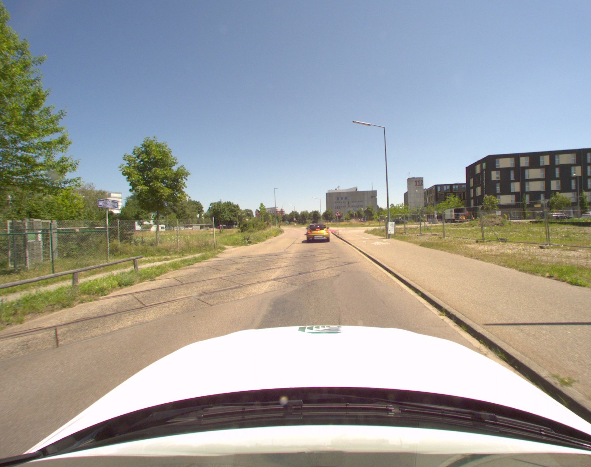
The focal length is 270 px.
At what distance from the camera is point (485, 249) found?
10787 millimetres

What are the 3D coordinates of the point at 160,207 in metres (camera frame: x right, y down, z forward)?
(-8.51, -1.64, 17.79)

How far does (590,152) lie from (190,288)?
88761 millimetres

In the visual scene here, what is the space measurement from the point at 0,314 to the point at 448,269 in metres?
9.68

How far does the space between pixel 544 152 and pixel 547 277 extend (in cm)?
7768

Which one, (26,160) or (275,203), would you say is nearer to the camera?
(26,160)

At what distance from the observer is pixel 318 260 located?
1080cm

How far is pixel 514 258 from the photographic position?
823 cm

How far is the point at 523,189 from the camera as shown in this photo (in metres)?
60.0

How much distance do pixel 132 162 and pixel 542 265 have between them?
64.2 ft

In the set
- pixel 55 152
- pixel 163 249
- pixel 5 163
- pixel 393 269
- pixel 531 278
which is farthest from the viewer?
pixel 163 249

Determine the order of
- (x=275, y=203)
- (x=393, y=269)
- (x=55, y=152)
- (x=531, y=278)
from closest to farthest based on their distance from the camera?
(x=531, y=278), (x=393, y=269), (x=55, y=152), (x=275, y=203)

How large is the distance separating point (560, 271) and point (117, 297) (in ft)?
33.1

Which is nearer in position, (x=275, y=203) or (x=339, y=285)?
(x=339, y=285)

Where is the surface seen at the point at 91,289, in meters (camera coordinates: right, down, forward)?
(-4.75, 1.27, 6.74)

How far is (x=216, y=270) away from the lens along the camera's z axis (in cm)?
955

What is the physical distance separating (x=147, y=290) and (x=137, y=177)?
11.5 metres

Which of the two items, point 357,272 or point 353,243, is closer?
point 357,272

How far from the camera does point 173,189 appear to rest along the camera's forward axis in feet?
57.8

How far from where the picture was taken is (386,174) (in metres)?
19.5

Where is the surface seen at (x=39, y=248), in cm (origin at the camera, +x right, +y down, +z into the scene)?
(-1106, 59, 1265)

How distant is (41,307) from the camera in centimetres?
560

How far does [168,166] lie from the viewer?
1711 cm
